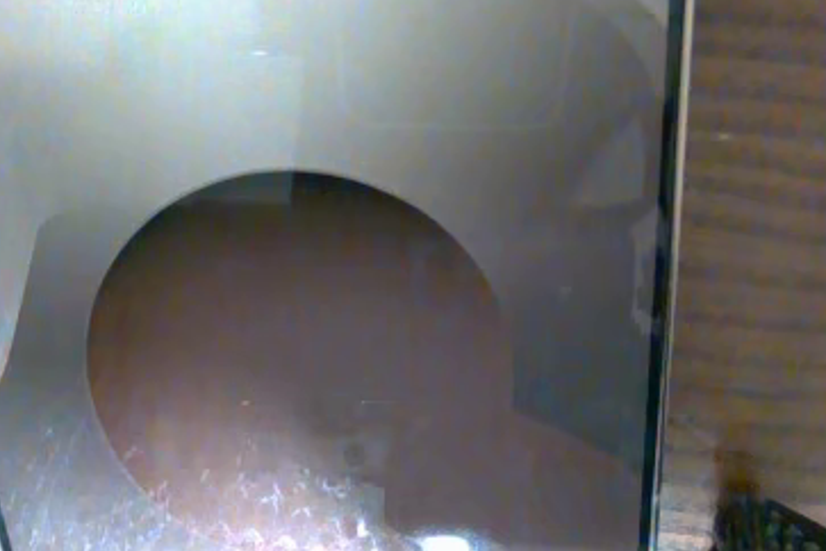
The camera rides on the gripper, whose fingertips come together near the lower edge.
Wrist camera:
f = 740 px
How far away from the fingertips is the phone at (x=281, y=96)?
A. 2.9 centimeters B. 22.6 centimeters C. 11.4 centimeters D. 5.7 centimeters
D. 5.7 centimeters
